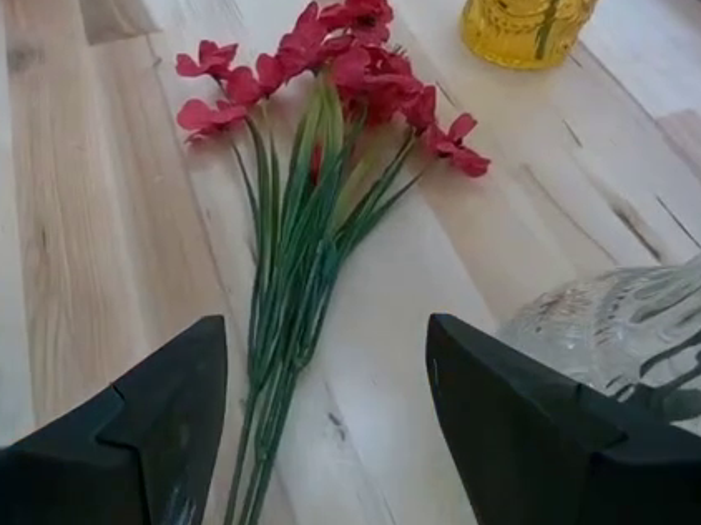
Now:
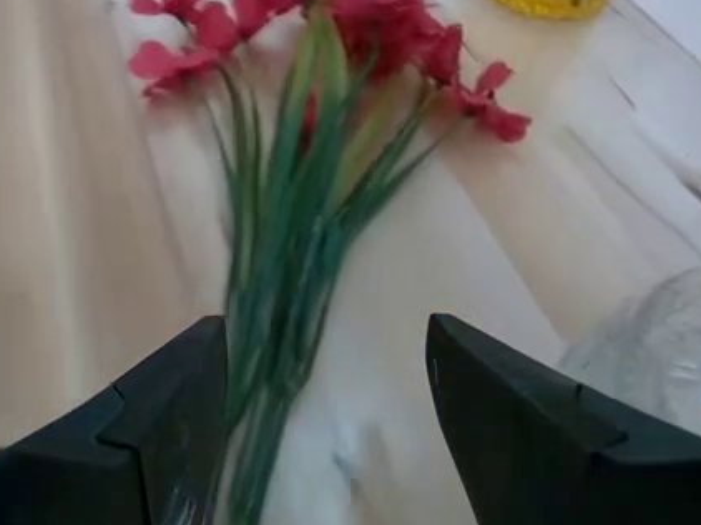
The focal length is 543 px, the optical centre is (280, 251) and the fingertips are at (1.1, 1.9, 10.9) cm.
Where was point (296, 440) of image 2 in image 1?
[302, 402]
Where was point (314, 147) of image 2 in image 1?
[319, 187]
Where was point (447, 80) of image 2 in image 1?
[425, 129]
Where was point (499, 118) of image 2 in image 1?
[465, 160]
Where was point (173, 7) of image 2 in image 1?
[210, 69]
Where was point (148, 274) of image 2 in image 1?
[195, 283]
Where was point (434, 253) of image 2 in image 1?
[409, 267]
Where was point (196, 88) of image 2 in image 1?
[228, 134]
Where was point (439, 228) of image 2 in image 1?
[415, 247]
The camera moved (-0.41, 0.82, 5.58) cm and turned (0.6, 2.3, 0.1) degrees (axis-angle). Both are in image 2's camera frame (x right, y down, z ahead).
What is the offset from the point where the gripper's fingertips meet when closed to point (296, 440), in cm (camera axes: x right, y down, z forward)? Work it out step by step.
Match in image 1: (302, 402)
Lens distortion: small
Corrected for the turn = (302, 402) rotated by (-0.6, -2.3, -0.1) degrees = (280, 408)
Disparity in y = 408 - 440 = -32 px
Pixels from centre = 408 - 251 = 157 px
Depth = (focal length * move down - pixels from centre * move ahead) / disparity = (543 * 0.82 - 157 * 5.58) / (-32) = (445.26 - 876.06) / (-32) = -430.8 / (-32) = 13.5 cm
Right of the camera = (x - centre x) * depth / focal length = (296 - 280) * 13.5 / 543 = 0.4 cm
Down from the camera = (y - centre y) * depth / focal length = (440 - 251) * 13.5 / 543 = 4.7 cm
Offset = (right, down, depth) - fingertips = (0.4, 4.7, 13.5) - (1.1, 1.9, 10.9) = (-0.7, 2.8, 2.6) cm
Is that point where the fingertips would close? no
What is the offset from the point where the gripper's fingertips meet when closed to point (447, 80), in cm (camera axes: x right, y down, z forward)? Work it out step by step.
Match in image 1: (425, 129)
Lens distortion: small
Corrected for the turn = (425, 129) rotated by (-0.6, -2.3, -0.1) degrees = (401, 136)
Disparity in y = 136 - 80 = 56 px
Pixels from centre = 136 - 251 = -115 px
Depth = (focal length * move down - pixels from centre * move ahead) / disparity = (543 * 0.82 - (-115) * 5.58) / 56 = (445.26 - (-641.7)) / 56 = 1086.96 / 56 = 19.4 cm
Right of the camera = (x - centre x) * depth / focal length = (447 - 280) * 19.4 / 543 = 6.0 cm
Down from the camera = (y - centre y) * depth / focal length = (80 - 251) * 19.4 / 543 = -6.1 cm
Offset = (right, down, depth) - fingertips = (6.0, -6.1, 19.4) - (1.1, 1.9, 10.9) = (4.9, -8.0, 8.5) cm
Is that point where the fingertips would close? no
